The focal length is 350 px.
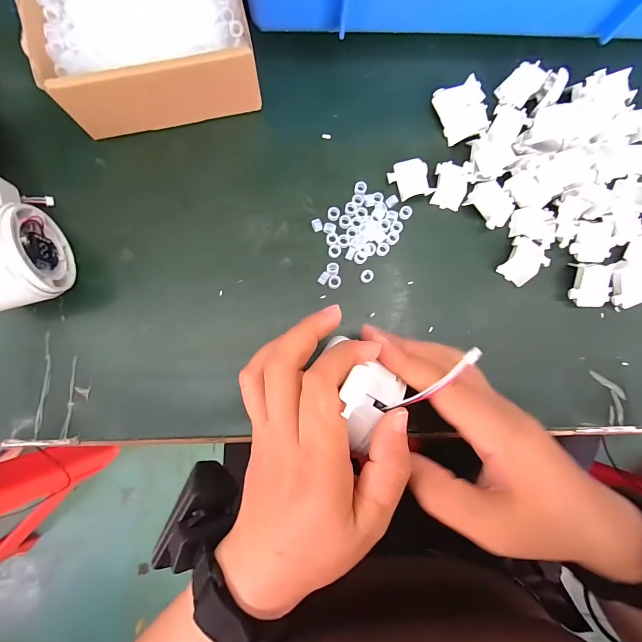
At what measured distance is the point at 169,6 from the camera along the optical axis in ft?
0.792

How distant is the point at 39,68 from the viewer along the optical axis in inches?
8.55

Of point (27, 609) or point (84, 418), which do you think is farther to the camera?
point (27, 609)

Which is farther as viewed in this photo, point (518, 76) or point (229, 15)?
point (518, 76)

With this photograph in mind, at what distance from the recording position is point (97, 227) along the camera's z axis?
0.256 metres

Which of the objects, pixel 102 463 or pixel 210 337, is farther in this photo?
pixel 102 463

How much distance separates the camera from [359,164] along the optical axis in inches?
10.65

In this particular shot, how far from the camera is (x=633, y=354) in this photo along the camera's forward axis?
0.264 metres

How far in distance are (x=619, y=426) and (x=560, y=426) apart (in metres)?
0.045

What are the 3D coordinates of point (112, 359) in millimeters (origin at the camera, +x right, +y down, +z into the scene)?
(-144, 27, 244)

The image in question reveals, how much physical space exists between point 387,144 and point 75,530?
3.923 feet

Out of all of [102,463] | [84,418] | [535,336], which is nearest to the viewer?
[84,418]

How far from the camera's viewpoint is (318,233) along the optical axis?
26.2cm

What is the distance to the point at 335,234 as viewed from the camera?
261 millimetres

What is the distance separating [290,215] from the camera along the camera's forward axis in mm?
265

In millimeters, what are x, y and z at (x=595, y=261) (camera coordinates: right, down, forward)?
(207, -45, 267)

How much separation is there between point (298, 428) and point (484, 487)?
4.10 inches

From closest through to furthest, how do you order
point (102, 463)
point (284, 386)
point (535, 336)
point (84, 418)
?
1. point (284, 386)
2. point (84, 418)
3. point (535, 336)
4. point (102, 463)

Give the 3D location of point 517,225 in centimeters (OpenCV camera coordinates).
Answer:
(14.8, -7.2, 26.6)

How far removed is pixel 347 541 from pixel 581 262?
257 mm

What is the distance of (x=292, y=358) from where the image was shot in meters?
0.181

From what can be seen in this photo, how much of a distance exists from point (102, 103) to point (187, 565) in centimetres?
30.5

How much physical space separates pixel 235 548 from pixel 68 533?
106.0 cm
